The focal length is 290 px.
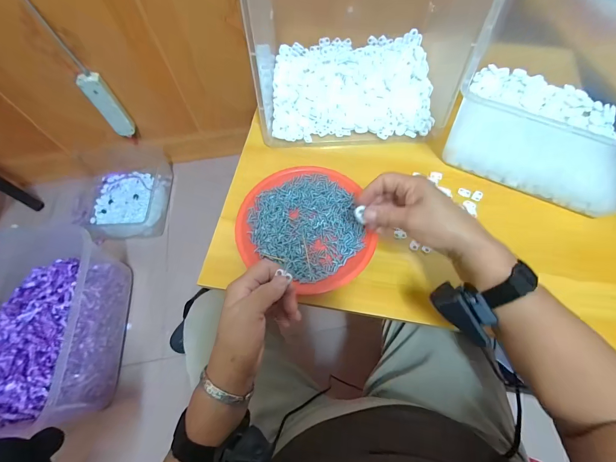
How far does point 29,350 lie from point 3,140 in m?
0.682

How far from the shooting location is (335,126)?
506mm

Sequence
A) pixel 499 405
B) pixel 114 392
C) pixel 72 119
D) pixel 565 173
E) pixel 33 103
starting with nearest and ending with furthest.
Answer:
1. pixel 499 405
2. pixel 565 173
3. pixel 114 392
4. pixel 33 103
5. pixel 72 119

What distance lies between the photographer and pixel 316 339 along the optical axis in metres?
0.834

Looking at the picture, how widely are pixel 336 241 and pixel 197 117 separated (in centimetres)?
74.9

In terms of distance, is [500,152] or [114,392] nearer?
[500,152]

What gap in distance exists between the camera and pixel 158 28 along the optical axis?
2.271ft

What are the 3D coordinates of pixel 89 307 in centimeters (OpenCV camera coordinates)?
(-59.2, 20.9, 79.5)

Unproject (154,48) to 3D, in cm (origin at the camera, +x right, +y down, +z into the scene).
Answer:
(-38.9, -46.2, 74.3)

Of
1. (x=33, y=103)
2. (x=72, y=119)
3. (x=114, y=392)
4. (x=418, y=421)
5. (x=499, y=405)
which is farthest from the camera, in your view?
(x=72, y=119)

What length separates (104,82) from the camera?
2.613 ft

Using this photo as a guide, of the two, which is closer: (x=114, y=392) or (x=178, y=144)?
(x=114, y=392)

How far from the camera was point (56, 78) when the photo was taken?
898 mm

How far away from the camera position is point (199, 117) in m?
0.934

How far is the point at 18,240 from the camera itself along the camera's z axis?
0.900 metres

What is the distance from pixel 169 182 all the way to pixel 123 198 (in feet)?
0.579

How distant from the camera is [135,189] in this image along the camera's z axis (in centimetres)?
107.6

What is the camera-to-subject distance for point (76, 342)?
751 millimetres

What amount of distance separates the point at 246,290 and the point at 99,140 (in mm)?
1130

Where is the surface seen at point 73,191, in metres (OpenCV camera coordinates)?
(-0.832, -0.141, 1.041)

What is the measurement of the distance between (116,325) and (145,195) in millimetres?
466

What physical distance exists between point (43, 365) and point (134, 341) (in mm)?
201

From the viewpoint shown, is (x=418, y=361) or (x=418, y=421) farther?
(x=418, y=361)
